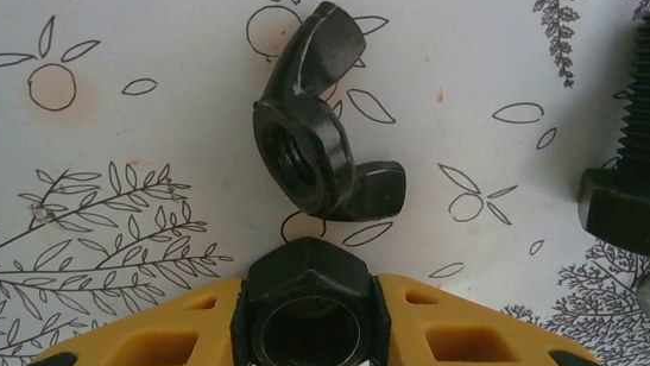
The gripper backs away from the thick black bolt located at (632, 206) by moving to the left.
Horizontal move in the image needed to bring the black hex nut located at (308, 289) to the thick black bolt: right.
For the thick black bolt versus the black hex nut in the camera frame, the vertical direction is up.
